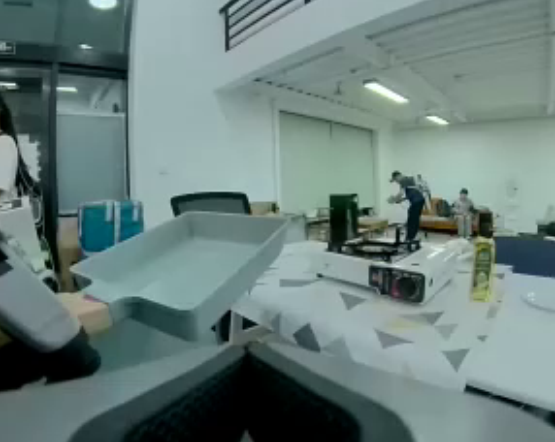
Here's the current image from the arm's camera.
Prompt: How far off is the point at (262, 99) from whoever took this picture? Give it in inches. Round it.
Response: Depth: 173 in.

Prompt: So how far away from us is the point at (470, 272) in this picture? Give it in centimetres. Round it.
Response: 78 cm or so.

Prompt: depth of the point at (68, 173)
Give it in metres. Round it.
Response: The depth is 2.91 m.

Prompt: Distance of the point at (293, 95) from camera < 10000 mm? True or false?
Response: True

